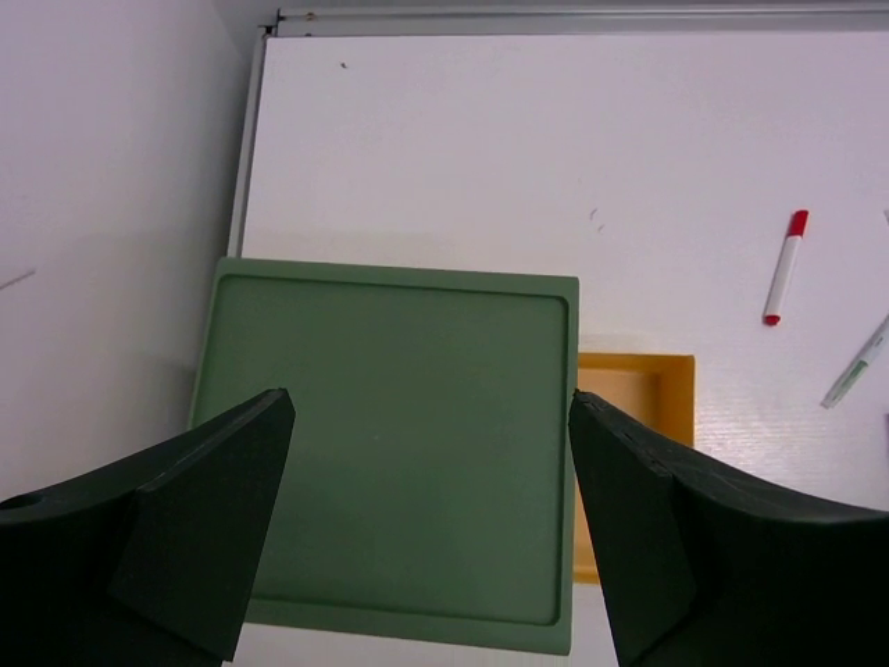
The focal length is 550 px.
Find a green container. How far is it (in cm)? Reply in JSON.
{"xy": [424, 514], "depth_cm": 26.7}
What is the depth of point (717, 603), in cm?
6.9
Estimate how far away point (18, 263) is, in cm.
39.1
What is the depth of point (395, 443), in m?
0.276
